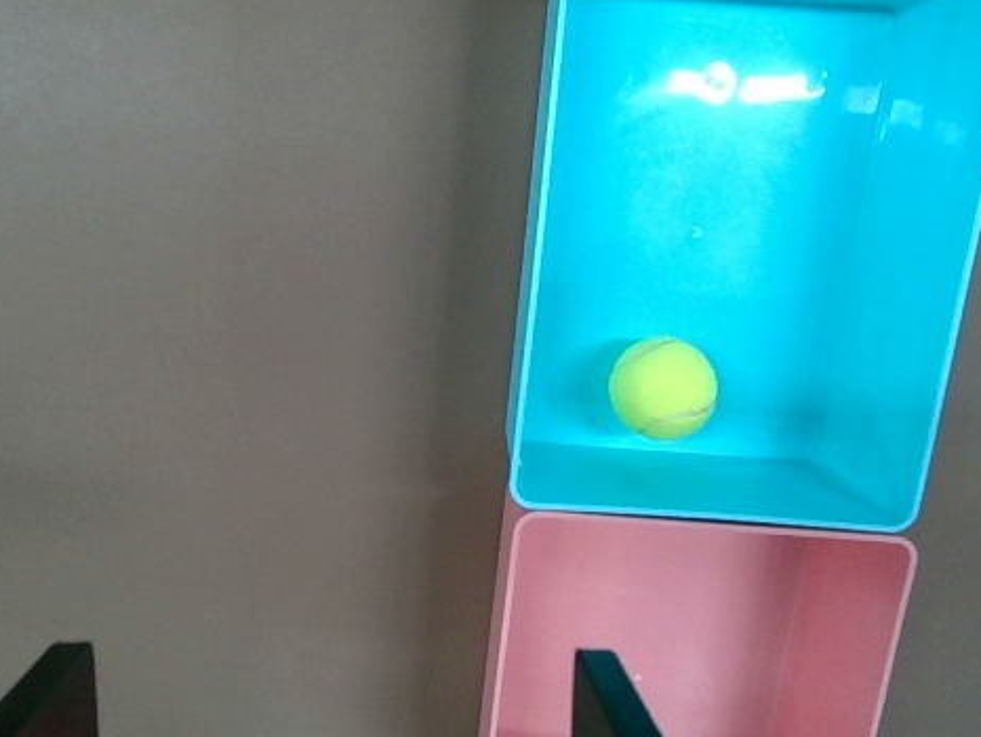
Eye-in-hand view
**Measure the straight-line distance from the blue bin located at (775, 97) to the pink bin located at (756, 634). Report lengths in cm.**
~37.9 centimeters

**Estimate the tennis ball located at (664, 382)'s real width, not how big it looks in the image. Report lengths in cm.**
~6.4 centimeters

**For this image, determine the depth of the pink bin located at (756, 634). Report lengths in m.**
~0.597 meters

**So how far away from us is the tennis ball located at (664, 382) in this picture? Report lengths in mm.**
~496 millimeters

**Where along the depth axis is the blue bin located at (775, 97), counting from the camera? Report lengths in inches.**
~20.5 inches

